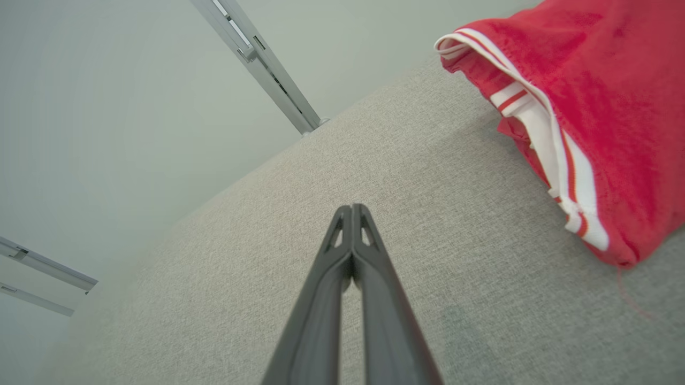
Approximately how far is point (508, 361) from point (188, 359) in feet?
0.83

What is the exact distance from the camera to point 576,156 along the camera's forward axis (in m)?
0.12

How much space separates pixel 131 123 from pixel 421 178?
78.5 centimetres

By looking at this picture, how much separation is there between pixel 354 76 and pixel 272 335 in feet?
2.22

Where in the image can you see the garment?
[604,107]

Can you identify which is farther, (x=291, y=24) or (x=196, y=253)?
(x=291, y=24)

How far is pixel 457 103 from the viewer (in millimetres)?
265

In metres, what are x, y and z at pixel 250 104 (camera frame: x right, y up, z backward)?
(-0.243, 0.236, -0.710)

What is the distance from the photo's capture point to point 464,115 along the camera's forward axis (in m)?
0.25

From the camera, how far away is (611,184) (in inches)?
4.73

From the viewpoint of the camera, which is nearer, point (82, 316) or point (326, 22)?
point (82, 316)

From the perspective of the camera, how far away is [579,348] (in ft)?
0.38

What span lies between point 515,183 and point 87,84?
0.88 m

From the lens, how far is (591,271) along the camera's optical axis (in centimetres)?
12.9

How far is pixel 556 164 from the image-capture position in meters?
0.14

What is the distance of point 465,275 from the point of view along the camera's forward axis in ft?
0.52

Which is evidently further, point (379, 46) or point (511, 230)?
point (379, 46)

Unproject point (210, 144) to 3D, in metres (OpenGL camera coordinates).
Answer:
(-0.374, 0.136, -0.752)
